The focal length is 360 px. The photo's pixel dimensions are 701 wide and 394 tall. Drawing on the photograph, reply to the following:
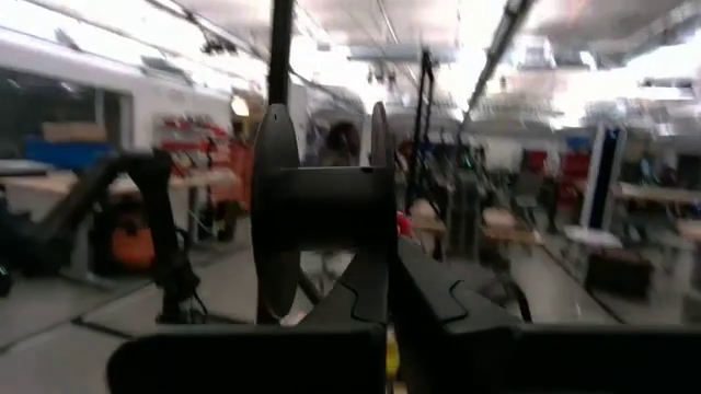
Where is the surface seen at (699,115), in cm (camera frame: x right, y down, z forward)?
(428.6, -96.5, 431.6)

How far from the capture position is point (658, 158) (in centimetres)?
446.1

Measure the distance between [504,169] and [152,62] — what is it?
4958 mm

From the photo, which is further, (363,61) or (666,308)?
(363,61)

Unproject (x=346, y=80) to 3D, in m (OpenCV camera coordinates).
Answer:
(-0.034, -1.536, 4.779)

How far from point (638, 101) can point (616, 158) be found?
2247mm

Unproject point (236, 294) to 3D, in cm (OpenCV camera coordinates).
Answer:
(-91.0, 80.9, 284.5)

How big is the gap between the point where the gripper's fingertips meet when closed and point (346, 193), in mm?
22

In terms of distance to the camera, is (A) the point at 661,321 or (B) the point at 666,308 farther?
(B) the point at 666,308

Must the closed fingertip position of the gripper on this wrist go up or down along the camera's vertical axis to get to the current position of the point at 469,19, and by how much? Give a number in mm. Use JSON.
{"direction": "up", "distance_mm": 2036}

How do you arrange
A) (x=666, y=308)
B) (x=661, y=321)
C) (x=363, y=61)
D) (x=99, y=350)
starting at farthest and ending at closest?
1. (x=363, y=61)
2. (x=666, y=308)
3. (x=661, y=321)
4. (x=99, y=350)

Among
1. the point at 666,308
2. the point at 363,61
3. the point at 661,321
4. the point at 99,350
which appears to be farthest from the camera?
the point at 363,61

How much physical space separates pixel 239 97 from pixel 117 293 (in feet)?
10.37

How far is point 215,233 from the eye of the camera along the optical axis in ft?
12.99

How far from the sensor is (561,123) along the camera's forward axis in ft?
15.34

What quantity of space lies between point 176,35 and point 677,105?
21.122 feet

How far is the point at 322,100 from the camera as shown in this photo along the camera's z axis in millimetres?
4745

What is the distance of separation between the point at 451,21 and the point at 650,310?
3.59 metres

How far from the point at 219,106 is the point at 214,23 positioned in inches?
46.65

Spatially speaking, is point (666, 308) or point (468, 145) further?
point (468, 145)

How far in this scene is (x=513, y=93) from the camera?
4747mm

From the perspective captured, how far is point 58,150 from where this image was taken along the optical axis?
9.589 feet

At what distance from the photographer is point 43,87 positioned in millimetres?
3896

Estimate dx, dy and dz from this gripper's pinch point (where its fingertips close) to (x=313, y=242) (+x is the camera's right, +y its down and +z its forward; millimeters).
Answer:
(-22, -4, 2)

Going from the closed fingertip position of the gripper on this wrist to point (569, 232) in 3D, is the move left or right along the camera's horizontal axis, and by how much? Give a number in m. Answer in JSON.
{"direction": "right", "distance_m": 1.904}

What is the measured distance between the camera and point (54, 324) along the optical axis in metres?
2.20

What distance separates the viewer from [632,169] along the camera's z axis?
4547 mm
